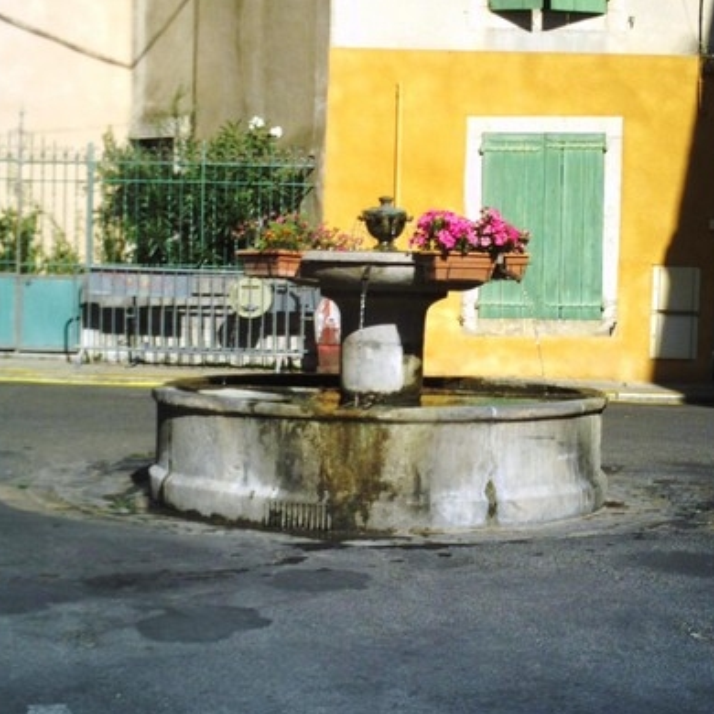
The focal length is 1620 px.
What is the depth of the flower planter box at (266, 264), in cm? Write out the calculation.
Opposite edges: (238, 259), (302, 260)
Physical size ≈ 35.4 cm
Size in pixels = √((302 - 238)² + (260 - 259)²) = 64 px
Distance = focal length · physical size / size in pixels = 1620 · 35.4 / 64 = 896.1 cm
